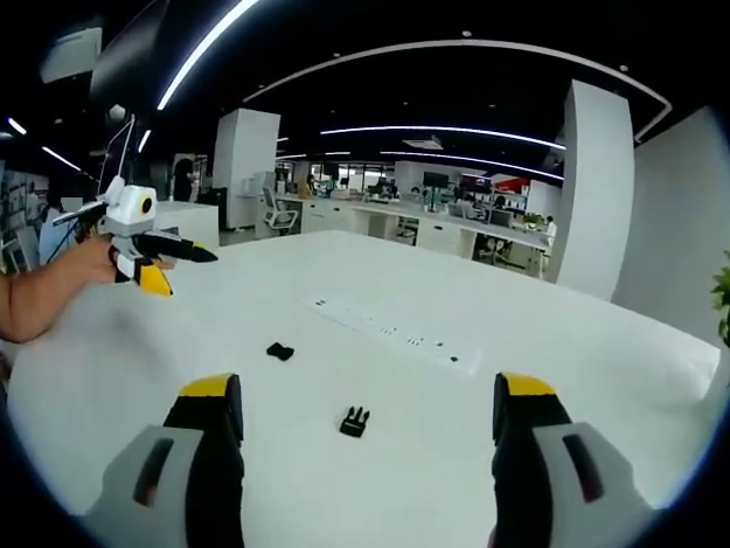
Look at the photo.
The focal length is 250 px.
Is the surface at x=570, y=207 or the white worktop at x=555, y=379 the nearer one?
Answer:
the white worktop at x=555, y=379
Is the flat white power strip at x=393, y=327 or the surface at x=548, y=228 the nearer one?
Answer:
the flat white power strip at x=393, y=327
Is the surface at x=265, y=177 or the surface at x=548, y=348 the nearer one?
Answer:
the surface at x=548, y=348
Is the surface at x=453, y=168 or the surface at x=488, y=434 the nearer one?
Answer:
the surface at x=488, y=434
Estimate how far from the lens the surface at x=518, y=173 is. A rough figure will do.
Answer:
14 feet
